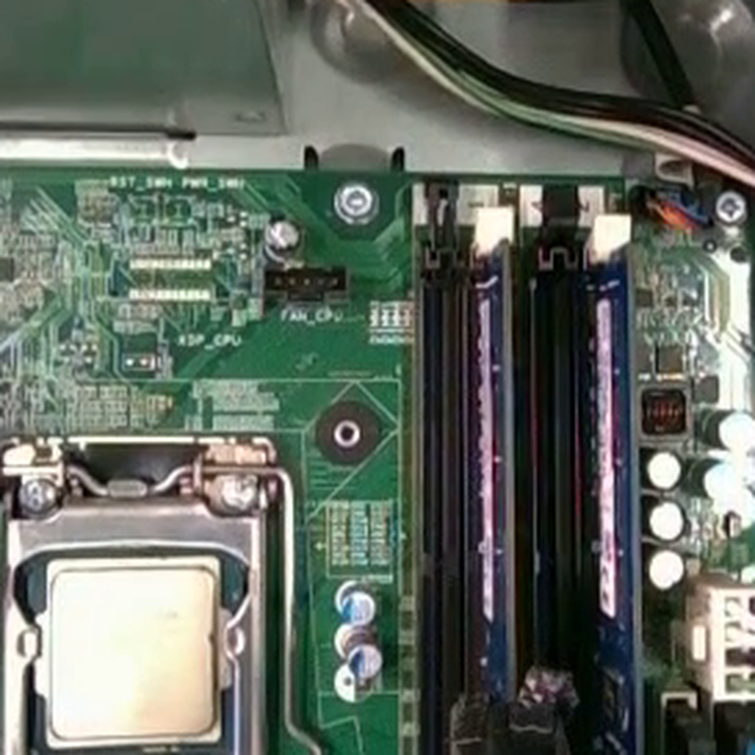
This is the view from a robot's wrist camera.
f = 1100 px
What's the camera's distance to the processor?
About 19.3 centimeters.

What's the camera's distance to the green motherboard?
About 20.3 centimeters.

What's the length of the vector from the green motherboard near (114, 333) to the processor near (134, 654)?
About 5.8 centimeters.

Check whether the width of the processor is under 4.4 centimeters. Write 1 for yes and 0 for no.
1

